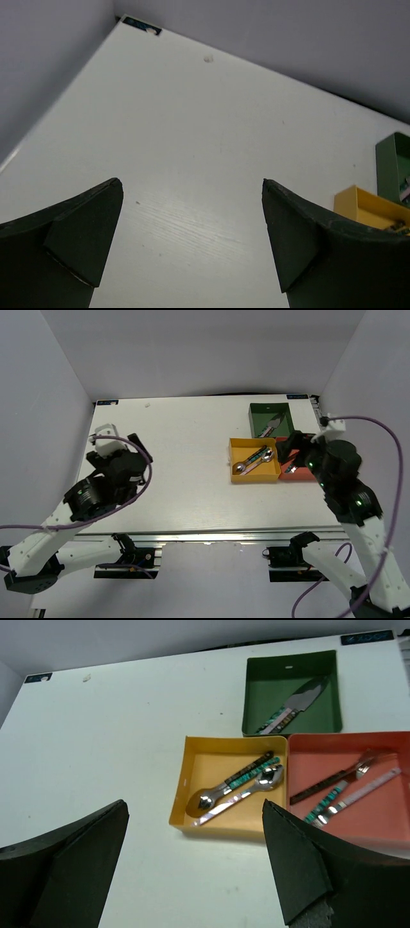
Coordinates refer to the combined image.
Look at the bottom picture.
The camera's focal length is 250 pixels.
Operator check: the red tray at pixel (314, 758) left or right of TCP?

right

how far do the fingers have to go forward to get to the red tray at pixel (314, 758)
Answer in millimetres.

261

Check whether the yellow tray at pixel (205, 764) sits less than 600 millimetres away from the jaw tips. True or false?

true

